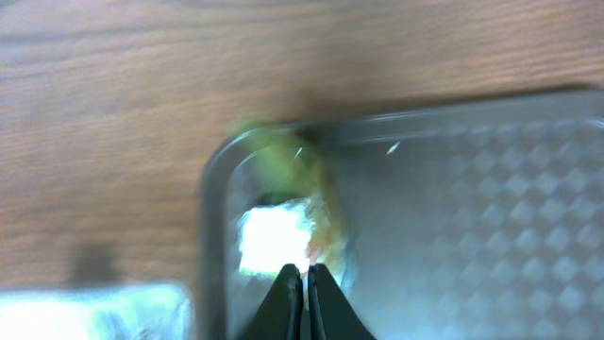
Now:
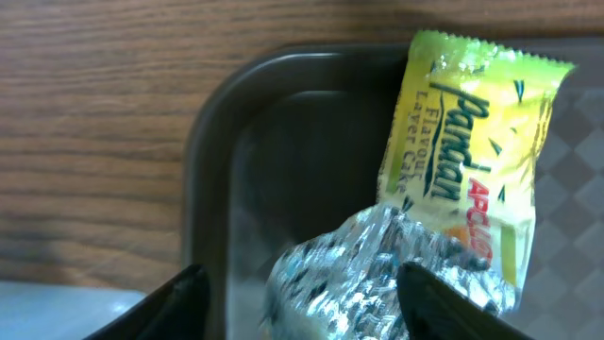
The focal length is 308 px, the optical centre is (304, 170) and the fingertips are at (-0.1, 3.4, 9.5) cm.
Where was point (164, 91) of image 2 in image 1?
[181, 158]
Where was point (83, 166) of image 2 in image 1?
[132, 209]
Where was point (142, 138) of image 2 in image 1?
[169, 188]
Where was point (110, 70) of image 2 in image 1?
[148, 149]
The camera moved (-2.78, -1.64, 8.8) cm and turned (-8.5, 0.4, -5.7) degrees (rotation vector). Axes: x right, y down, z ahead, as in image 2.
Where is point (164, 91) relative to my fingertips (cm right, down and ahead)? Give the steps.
In image 1: (181, 158)
Lens distortion: small
Corrected for the turn = (181, 158) rotated by (8.5, -0.4, 5.7) degrees = (180, 99)
Disparity in x = 180 − 164 = 16 px
Pixels from centre = 180 − 304 = -124 px
Depth = (focal length × move right − pixels from centre × move ahead) ÷ disparity = (308 × (-2.78) − (-124) × 8.8) ÷ 16 = (-856.24 − (-1091.2)) ÷ 16 = 234.96 ÷ 16 = 14.7 cm
Right of the camera = (x − centre x) × depth ÷ focal length = (164 − 304) × 14.7 ÷ 308 = -6.7 cm
Down from the camera = (y − centre y) × depth ÷ focal length = (91 − 170) × 14.7 ÷ 308 = -3.8 cm
Offset = (right, down, depth) − fingertips = (-6.7, -3.8, 14.7) − (-0.1, 3.4, 9.5) = (-6.6, -7.2, 5.2) cm
Would closing now pinch that exact spot? no
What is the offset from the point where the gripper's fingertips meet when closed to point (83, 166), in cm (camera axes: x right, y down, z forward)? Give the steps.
In image 1: (132, 209)
Lens distortion: small
Corrected for the turn = (132, 209) rotated by (8.5, -0.4, 5.7) degrees = (129, 146)
Disparity in x = 129 − 83 = 46 px
Pixels from centre = 129 − 304 = -175 px
Depth = (focal length × move right − pixels from centre × move ahead) ÷ disparity = (308 × (-2.78) − (-175) × 8.8) ÷ 46 = (-856.24 − (-1540)) ÷ 46 = 683.76 ÷ 46 = 14.9 cm
Right of the camera = (x − centre x) × depth ÷ focal length = (83 − 304) × 14.9 ÷ 308 = -10.7 cm
Down from the camera = (y − centre y) × depth ÷ focal length = (166 − 170) × 14.9 ÷ 308 = -0.2 cm
Offset = (right, down, depth) − fingertips = (-10.7, -0.2, 14.9) − (-0.1, 3.4, 9.5) = (-10.6, -3.6, 5.4) cm
Would closing now pinch that exact spot? no
